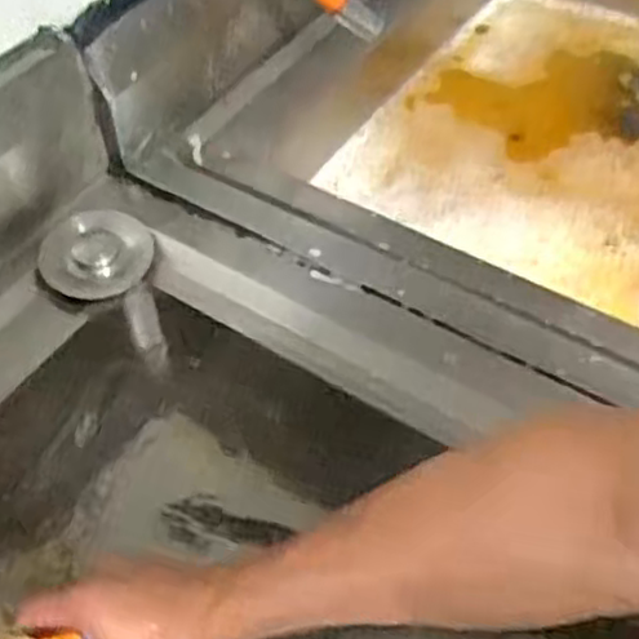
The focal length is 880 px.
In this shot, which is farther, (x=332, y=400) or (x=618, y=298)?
(x=618, y=298)

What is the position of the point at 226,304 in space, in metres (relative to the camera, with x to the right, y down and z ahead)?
(-0.067, -0.012, 0.631)

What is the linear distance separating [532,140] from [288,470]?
42.6 cm

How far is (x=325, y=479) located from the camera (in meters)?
0.655

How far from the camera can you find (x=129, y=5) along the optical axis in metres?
0.673

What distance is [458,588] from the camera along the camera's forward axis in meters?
0.445

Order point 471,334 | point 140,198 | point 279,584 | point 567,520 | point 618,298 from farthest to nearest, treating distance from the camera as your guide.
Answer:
1. point 618,298
2. point 140,198
3. point 471,334
4. point 279,584
5. point 567,520

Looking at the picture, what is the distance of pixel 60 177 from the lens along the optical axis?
68.3cm

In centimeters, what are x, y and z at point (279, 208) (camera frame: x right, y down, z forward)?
(-3.2, -8.8, 68.7)

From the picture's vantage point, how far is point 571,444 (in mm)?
409

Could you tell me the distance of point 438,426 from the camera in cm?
56.8

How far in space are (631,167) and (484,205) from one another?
0.506 ft

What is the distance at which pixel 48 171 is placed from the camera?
0.671 m

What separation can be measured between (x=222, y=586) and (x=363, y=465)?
0.147 metres

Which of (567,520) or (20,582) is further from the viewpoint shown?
(20,582)

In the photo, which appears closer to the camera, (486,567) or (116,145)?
(486,567)

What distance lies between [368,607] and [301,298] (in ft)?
0.727

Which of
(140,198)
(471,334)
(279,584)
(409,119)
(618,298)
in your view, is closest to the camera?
(279,584)

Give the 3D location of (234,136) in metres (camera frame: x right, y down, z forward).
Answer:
(-0.075, -0.161, 0.758)

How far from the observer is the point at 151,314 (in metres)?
0.673

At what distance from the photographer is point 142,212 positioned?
67.9 cm

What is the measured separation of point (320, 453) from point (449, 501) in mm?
218

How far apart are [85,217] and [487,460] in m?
0.371
